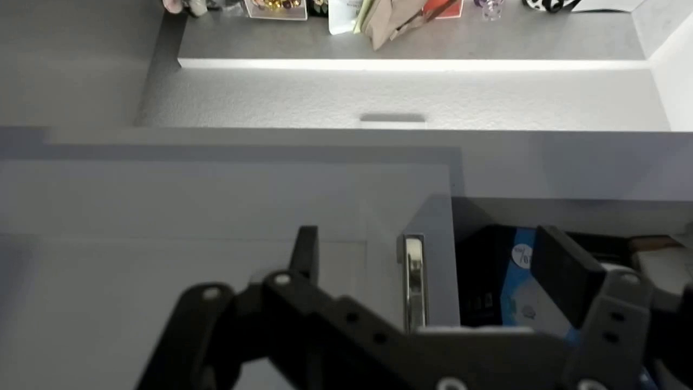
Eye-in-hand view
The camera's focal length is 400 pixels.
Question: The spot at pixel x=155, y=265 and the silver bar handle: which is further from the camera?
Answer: spot at pixel x=155, y=265

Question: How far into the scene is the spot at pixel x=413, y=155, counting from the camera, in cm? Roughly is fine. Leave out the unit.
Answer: 30

